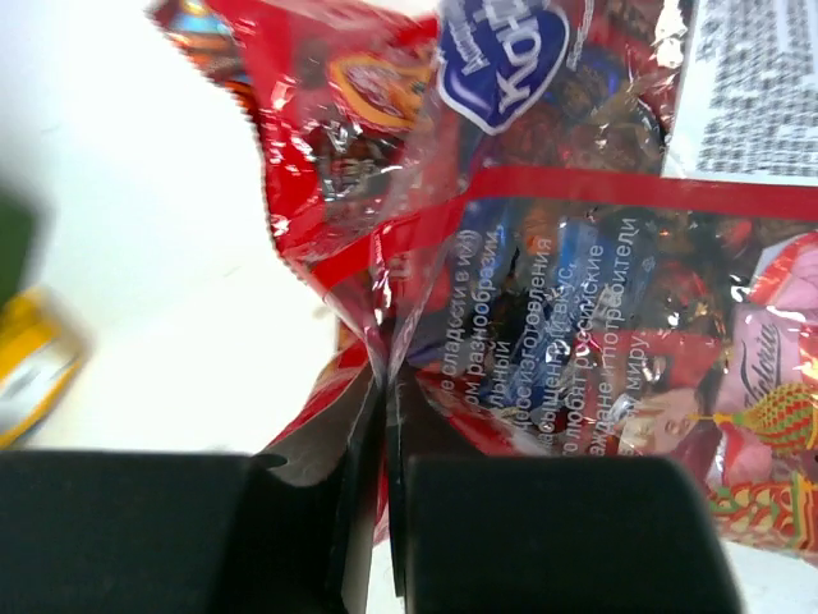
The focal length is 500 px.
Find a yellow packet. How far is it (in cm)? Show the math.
Position in the image: (41, 352)
Endpoints: (40, 296), (40, 420)
Size in the image = 420 - 296 = 124 px
Physical size ≈ 7.6 cm
Distance = focal length × physical size / size in the image = 500 × 7.6 / 124 = 30.6 cm
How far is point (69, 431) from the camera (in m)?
0.309
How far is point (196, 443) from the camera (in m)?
0.274
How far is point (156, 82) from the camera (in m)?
0.268
